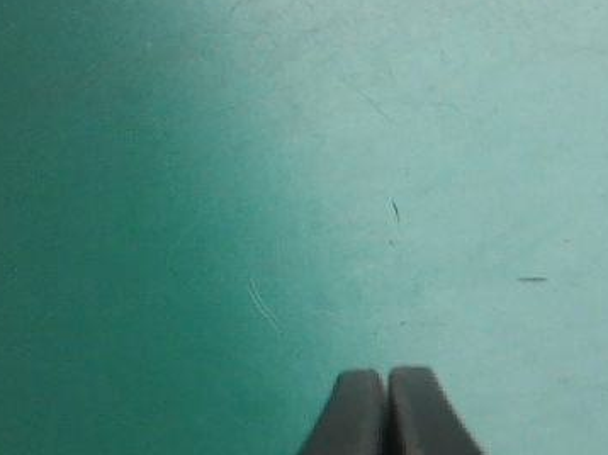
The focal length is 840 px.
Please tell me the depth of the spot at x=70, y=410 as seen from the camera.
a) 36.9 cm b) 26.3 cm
b
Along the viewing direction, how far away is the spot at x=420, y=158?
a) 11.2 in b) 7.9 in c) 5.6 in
a
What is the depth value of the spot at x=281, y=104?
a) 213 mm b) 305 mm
b
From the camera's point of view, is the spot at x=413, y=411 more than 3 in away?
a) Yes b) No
a
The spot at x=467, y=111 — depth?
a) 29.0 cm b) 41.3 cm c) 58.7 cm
a
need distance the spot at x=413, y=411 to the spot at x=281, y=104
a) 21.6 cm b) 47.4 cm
a
